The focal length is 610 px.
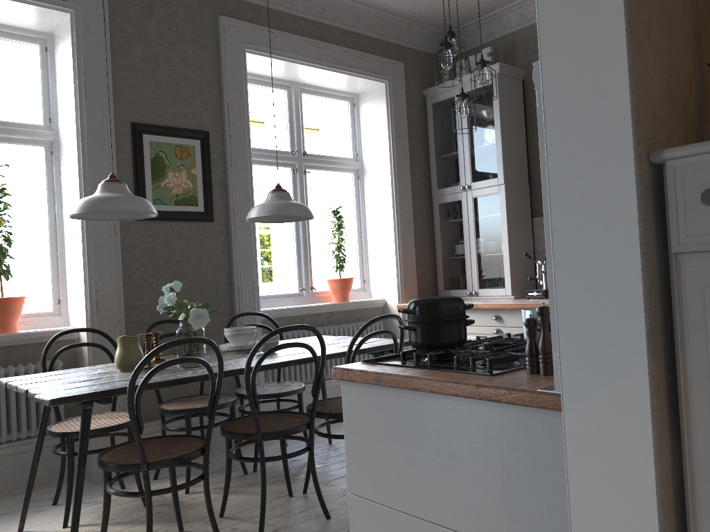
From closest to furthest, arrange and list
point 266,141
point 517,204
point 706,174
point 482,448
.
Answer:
point 706,174 < point 482,448 < point 517,204 < point 266,141

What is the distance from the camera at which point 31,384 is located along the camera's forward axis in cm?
267

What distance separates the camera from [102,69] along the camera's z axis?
3.71m

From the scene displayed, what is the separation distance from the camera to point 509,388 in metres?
1.30

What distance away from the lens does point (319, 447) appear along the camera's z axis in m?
4.04

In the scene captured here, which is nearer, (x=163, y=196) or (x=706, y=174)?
(x=706, y=174)

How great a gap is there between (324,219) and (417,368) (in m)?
8.20

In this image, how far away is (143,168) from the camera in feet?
12.7

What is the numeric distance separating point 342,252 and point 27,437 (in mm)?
2659

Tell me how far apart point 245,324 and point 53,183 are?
4.96 feet

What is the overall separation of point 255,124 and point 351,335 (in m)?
5.00

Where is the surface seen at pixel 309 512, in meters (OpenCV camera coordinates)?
(-0.34, 1.17, 2.93)

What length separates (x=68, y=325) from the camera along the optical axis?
12.7 ft

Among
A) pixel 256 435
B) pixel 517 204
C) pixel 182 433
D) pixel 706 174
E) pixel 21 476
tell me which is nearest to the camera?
pixel 706 174

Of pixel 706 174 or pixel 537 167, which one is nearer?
pixel 706 174

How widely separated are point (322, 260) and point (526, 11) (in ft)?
17.7

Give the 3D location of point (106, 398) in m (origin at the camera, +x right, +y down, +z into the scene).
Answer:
(-1.08, 0.52, 2.41)

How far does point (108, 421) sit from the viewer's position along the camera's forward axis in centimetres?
317

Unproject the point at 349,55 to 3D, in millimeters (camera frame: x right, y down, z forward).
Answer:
(-259, -1718, 5013)

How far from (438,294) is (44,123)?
3316 millimetres

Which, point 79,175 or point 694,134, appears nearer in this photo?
point 694,134

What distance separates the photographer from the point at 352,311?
521cm

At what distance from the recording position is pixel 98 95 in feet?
12.1
